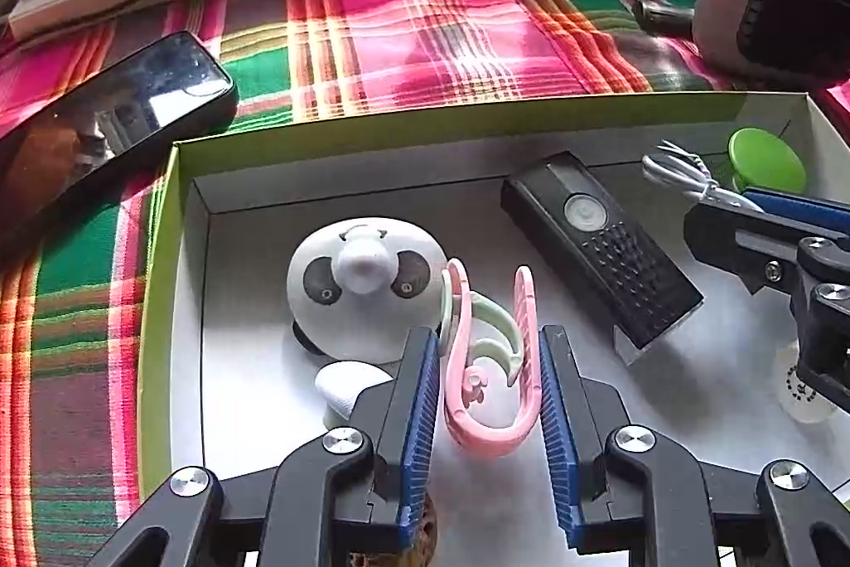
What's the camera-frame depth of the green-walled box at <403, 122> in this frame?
Somewhere near 15 cm.
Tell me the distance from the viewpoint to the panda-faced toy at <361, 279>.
Roughly 13 cm.
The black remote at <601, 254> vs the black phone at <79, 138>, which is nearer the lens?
I'd say the black remote.
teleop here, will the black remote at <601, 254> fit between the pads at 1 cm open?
no
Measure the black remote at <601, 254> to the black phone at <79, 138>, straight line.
Around 21 cm, point to point.
